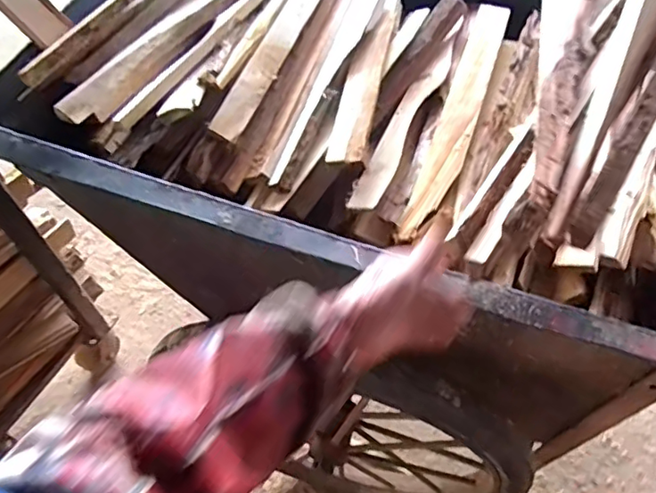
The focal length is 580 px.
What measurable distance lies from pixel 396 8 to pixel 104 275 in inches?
45.41

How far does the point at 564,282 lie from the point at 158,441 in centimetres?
59.9

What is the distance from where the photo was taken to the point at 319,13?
1.006m

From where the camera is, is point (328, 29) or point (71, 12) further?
point (328, 29)

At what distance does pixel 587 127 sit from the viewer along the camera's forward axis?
1.815ft

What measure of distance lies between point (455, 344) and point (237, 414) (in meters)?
0.468

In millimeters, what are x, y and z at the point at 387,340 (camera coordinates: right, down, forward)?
(50, 79, 486)

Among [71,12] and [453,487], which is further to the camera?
[453,487]

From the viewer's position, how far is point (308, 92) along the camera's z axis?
0.891 meters

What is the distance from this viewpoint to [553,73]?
56.8 cm

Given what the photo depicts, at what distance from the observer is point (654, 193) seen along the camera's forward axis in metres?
0.800

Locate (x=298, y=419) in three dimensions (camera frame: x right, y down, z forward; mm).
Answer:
(-20, 118, 398)

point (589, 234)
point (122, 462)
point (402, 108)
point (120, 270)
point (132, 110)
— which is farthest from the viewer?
point (120, 270)

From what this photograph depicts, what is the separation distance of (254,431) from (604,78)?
484 mm

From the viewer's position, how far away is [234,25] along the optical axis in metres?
0.952

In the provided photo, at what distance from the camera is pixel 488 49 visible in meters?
0.981

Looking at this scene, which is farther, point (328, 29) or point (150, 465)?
point (328, 29)

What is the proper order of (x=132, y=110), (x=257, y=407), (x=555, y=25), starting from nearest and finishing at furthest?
1. (x=257, y=407)
2. (x=555, y=25)
3. (x=132, y=110)

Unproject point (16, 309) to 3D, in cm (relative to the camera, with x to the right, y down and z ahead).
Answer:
(-62.3, 12.7, 119.3)

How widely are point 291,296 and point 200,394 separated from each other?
10.0cm

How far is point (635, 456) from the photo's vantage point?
133.5cm

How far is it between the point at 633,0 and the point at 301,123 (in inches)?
17.55

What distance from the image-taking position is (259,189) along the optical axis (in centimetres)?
81.9
